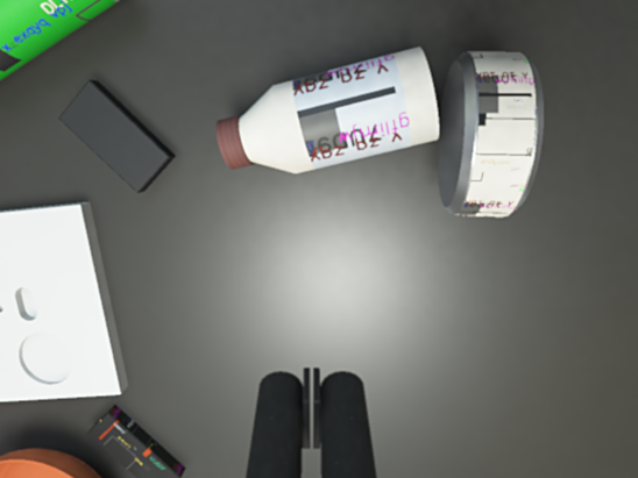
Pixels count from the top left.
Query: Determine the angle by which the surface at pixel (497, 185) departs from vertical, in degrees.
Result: approx. 59°
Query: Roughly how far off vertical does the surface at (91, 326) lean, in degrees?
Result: approx. 90°
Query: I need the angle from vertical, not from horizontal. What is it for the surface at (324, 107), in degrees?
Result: approx. 77°
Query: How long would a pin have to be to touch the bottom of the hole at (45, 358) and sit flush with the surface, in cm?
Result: approx. 0.4 centimetres
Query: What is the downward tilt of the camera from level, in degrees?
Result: approx. 76°
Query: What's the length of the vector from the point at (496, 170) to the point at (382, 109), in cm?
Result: approx. 6.7 centimetres
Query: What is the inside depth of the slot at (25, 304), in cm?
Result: approx. 0.7 centimetres
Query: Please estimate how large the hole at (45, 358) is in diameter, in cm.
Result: approx. 4.0 centimetres
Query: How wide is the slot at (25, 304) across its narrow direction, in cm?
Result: approx. 1.4 centimetres
